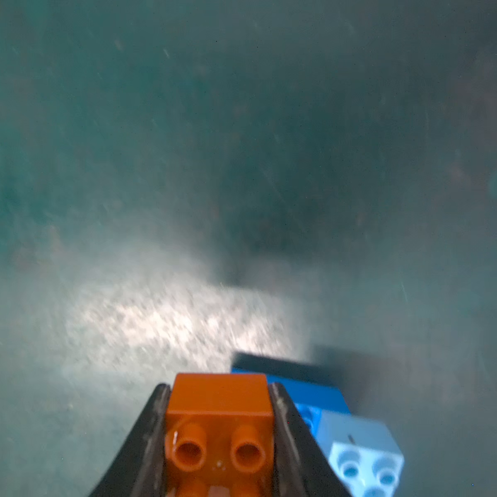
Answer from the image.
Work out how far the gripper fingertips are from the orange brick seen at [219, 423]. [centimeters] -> approx. 2.3 centimeters
